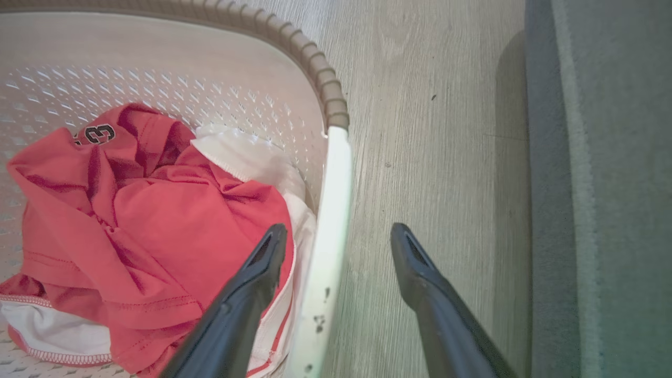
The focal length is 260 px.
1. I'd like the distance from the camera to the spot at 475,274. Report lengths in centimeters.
24.3 cm
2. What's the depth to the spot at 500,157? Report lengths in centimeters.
27.3 cm
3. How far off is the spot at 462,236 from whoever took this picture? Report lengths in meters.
0.255 m
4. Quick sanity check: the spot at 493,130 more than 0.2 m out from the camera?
yes
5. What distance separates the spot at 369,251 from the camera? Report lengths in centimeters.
25.6 cm
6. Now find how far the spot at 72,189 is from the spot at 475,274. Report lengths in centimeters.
31.9 cm
